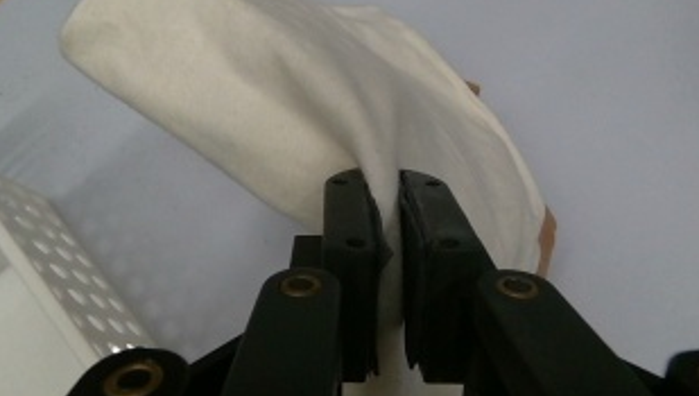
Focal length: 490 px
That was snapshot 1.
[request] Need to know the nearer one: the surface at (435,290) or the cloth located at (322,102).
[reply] the surface at (435,290)
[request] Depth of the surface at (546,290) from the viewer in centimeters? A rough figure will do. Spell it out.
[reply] seven centimetres
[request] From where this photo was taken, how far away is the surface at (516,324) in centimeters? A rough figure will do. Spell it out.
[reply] six centimetres
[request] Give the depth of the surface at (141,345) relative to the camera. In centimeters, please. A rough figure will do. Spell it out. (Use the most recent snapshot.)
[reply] twenty-one centimetres
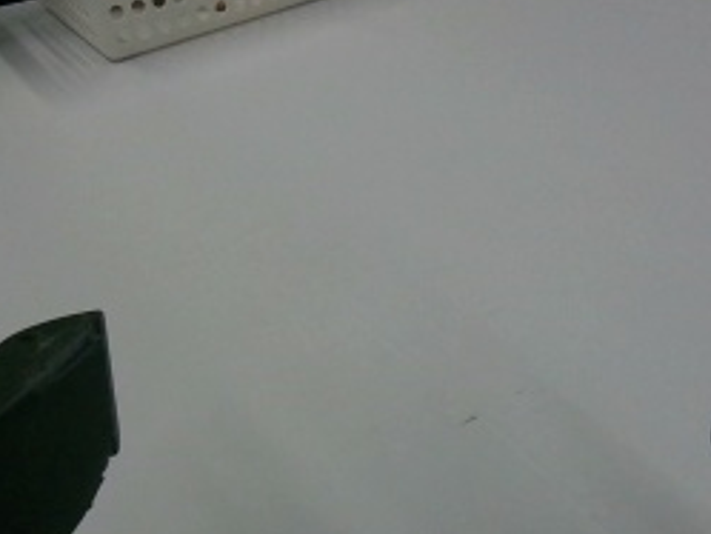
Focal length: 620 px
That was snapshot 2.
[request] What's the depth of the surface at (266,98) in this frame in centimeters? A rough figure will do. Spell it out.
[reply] thirty-six centimetres
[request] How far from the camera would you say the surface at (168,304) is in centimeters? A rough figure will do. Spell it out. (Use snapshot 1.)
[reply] twenty-three centimetres
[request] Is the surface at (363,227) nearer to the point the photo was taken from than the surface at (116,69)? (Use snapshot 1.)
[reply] yes
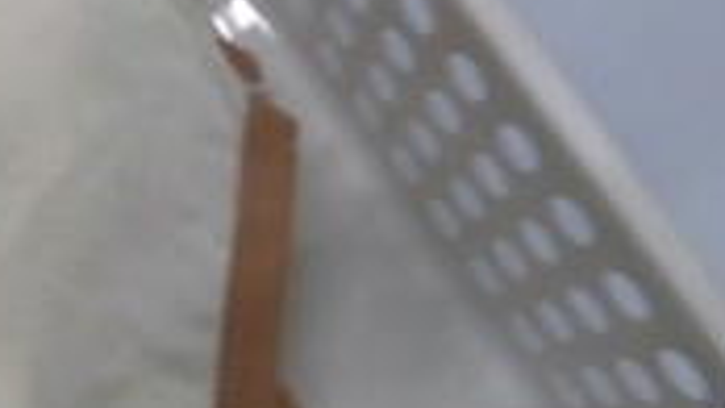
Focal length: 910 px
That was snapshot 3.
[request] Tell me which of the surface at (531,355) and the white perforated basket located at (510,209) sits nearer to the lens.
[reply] the white perforated basket located at (510,209)
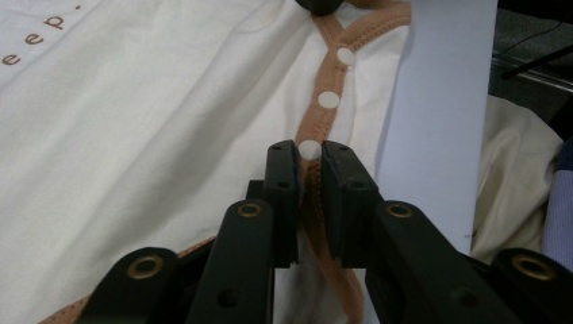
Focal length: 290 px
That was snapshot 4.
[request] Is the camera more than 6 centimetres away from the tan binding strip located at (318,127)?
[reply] yes
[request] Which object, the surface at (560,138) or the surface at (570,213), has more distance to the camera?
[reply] the surface at (560,138)
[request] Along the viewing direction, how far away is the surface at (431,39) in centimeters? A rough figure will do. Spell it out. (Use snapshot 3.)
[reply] sixteen centimetres
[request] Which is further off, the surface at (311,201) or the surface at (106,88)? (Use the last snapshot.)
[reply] the surface at (106,88)
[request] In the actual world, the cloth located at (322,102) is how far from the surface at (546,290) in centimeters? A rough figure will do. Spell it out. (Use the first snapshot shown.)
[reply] six centimetres
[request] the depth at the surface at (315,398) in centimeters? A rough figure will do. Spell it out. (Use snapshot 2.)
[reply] nineteen centimetres
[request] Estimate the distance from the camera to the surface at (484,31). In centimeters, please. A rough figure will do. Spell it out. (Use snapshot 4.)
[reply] sixteen centimetres
